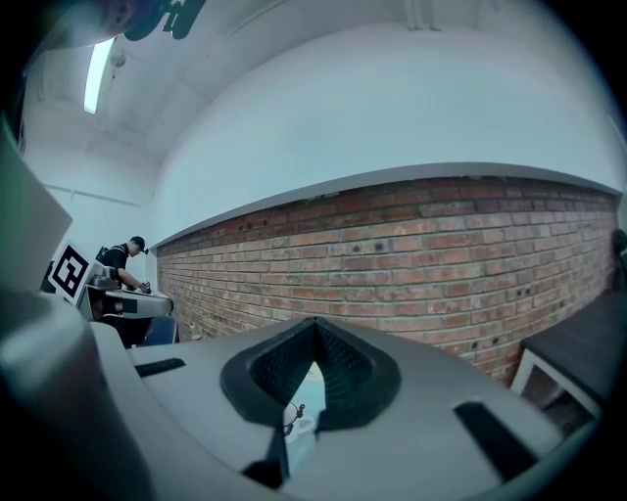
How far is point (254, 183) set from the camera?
0.598 metres

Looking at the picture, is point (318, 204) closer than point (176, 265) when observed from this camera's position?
Yes

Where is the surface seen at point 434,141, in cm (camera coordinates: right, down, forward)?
(37.5, -33.0, 32.5)

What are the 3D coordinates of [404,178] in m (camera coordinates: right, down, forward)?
(0.306, -0.234, 0.432)

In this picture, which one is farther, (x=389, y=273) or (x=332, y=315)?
(x=332, y=315)

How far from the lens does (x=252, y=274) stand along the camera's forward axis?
29.38 inches

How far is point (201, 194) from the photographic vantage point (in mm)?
811

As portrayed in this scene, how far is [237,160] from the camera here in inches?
26.50

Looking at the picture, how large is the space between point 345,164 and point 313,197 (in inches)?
8.72

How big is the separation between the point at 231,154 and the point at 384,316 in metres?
1.102

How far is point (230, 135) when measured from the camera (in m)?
0.750

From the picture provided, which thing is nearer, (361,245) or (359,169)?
(359,169)

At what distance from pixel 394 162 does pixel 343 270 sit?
40.8cm

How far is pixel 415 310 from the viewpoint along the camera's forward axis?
1.430ft

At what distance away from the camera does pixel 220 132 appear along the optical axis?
2.694 ft

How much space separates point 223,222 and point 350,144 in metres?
0.874

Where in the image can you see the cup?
(293, 423)

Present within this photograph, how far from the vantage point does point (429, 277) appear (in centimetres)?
42.9
